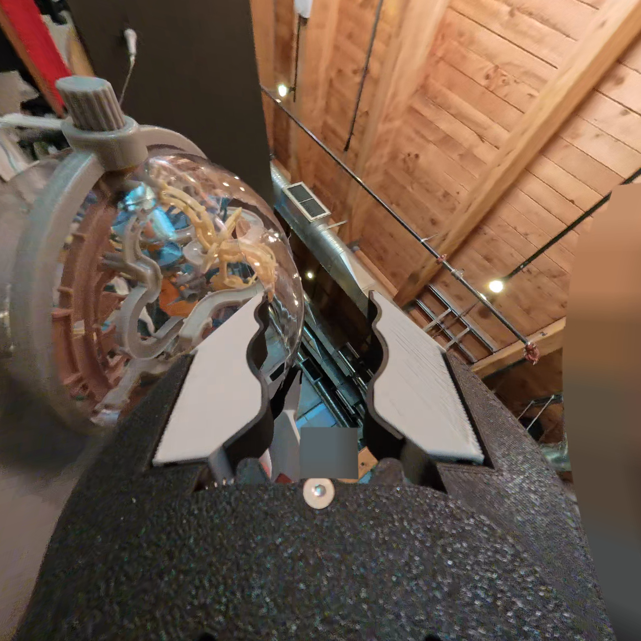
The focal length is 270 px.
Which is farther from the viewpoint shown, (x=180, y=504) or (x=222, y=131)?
(x=222, y=131)

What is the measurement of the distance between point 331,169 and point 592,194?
9.742ft

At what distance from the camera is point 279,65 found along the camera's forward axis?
3771 millimetres

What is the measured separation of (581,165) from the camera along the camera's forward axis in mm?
1860

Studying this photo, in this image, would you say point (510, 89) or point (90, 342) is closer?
point (90, 342)

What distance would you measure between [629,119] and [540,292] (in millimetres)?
1262

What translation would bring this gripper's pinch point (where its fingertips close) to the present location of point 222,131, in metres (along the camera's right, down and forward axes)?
(-0.172, -0.318, 0.320)

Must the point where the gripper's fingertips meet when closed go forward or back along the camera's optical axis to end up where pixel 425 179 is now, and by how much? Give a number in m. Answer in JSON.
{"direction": "forward", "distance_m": 2.665}

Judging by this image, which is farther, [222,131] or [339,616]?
[222,131]

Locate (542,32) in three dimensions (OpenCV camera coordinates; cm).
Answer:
(142.7, -184.7, 172.7)

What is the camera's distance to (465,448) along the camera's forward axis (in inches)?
2.50

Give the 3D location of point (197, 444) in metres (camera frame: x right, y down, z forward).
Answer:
(-0.029, 0.029, 0.064)

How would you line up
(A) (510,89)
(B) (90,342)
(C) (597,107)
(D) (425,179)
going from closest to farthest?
1. (B) (90,342)
2. (C) (597,107)
3. (A) (510,89)
4. (D) (425,179)

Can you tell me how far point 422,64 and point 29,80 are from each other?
106.61 inches

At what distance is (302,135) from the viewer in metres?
3.607

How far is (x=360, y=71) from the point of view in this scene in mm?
2851

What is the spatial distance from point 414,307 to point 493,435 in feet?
13.049

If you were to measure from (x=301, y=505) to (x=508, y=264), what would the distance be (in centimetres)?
310.6

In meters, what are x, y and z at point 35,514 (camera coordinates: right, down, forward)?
(-0.135, 0.092, 0.127)

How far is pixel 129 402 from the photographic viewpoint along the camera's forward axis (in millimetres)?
136

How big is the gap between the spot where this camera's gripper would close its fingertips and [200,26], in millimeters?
481

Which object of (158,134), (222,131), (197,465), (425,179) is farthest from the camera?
(425,179)

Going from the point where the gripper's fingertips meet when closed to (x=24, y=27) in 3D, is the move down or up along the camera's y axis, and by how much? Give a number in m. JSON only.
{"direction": "up", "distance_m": 1.069}

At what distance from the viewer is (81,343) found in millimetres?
117

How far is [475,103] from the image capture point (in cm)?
217.9

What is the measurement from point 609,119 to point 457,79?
112.3cm

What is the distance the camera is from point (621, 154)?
169.5cm
